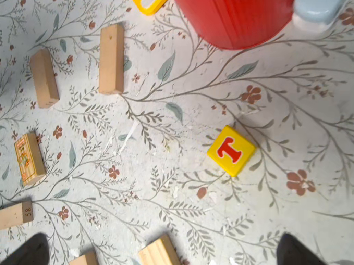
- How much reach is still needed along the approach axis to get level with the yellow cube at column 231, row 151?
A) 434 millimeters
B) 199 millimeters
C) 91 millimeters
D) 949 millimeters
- C
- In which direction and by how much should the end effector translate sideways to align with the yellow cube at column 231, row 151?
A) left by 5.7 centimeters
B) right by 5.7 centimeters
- B
